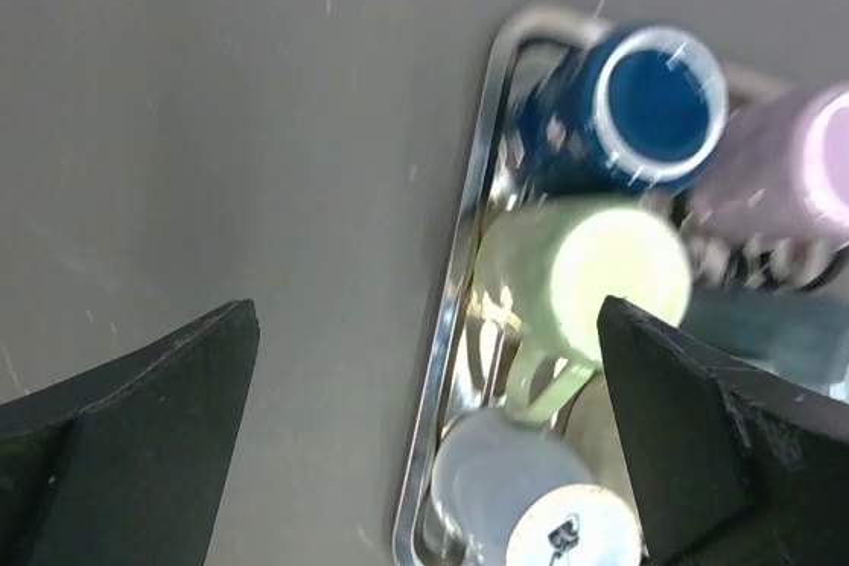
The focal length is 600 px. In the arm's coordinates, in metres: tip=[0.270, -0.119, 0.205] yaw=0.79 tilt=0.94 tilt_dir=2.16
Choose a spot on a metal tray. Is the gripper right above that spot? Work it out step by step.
Metal tray: pixel (469, 355)
Where the gripper would land: (341, 285)
Gap right in the image ≈ 0.075 m
Gap up in the image ≈ -0.042 m
Image right, in the arm's axes = (cos(yaw), sin(yaw)) = (cos(0.79), sin(0.79)) = (0.704, 0.710)
Image up, in the arm's axes = (-sin(yaw), cos(yaw)) = (-0.710, 0.704)
Move = gap right × image right + gap up × image up = 0.075 × (0.704, 0.710) + (-0.042) × (-0.710, 0.704) = (0.083, 0.024) m
New position = tip + move = (0.270, -0.119) + (0.083, 0.024) = (0.353, -0.095) m
Distance to move = √(0.083² + 0.024²) = 0.086 m
Lined up (within 0.02 m)? 0.086 ≥ 0.02, so no
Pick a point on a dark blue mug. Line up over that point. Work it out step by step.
Dark blue mug: pixel (629, 116)
Where the gripper would land: (341, 285)
Gap right in the image ≈ 0.126 m
Gap up in the image ≈ 0.082 m
Image right, in the arm's axes = (cos(yaw), sin(yaw)) = (cos(0.79), sin(0.79)) = (0.704, 0.710)
Image up, in the arm's axes = (-sin(yaw), cos(yaw)) = (-0.710, 0.704)
Move = gap right × image right + gap up × image up = 0.126 × (0.704, 0.710) + 0.082 × (-0.710, 0.704) = (0.030, 0.147) m
New position = tip + move = (0.270, -0.119) + (0.030, 0.147) = (0.300, 0.028) m
Distance to move = √(0.030² + 0.147²) = 0.150 m
Already lined up (within 0.02 m)? 0.150 ≥ 0.02, so no
